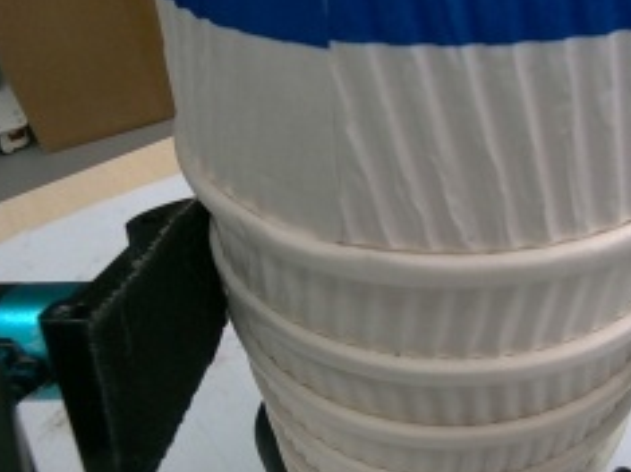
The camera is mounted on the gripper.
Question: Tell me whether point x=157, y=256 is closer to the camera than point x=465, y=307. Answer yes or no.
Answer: no

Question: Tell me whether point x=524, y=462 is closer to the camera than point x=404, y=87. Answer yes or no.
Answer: no

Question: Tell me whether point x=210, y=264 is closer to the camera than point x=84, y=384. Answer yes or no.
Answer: no

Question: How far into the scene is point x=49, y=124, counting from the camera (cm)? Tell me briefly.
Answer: Point x=49, y=124 has a depth from the camera of 178.6 cm.

